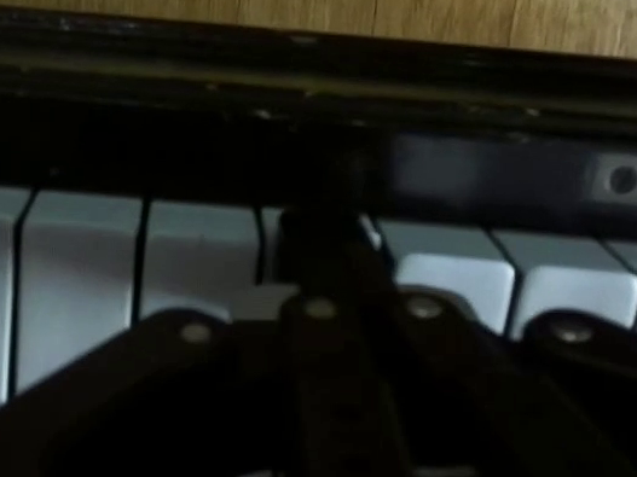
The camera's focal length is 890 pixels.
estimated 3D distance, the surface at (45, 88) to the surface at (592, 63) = 14.1 centimetres.
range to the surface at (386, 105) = 18.5 centimetres.
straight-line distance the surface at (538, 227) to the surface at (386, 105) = 4.0 centimetres.
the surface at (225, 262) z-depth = 16.7 centimetres.
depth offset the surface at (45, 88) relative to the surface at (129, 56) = -2.8 centimetres.
